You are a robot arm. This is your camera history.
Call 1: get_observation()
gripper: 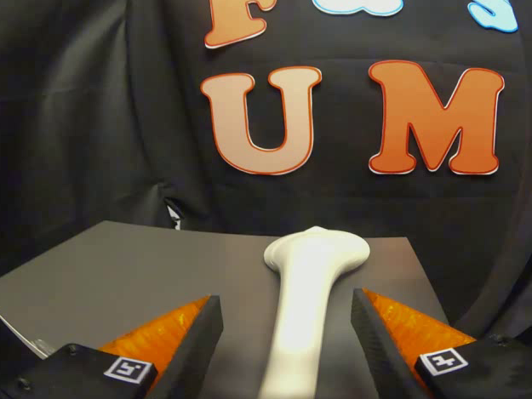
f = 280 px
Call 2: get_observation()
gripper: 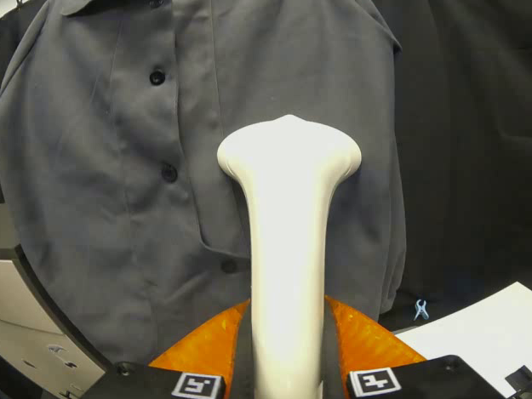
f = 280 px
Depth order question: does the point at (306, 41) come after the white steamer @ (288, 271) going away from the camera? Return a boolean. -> True
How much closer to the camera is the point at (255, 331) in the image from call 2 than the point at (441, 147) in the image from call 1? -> 46.7 centimetres
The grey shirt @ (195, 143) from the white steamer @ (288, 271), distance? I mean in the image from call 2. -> About 16.5 centimetres
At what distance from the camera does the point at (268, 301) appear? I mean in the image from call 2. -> About 11.4 centimetres
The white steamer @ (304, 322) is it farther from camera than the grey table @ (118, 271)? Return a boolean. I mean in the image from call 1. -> False
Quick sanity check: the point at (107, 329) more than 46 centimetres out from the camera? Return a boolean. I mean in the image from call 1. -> False
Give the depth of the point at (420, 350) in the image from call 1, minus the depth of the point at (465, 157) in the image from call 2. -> -79.6 centimetres
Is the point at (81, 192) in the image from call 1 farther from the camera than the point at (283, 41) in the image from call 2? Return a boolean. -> True
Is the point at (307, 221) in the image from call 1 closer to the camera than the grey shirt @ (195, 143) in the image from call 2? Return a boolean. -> False
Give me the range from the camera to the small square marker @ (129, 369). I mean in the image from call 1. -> About 6.7 centimetres
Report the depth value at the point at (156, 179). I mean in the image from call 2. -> About 23.8 centimetres
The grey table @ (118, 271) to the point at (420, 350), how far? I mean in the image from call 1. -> About 31.8 centimetres
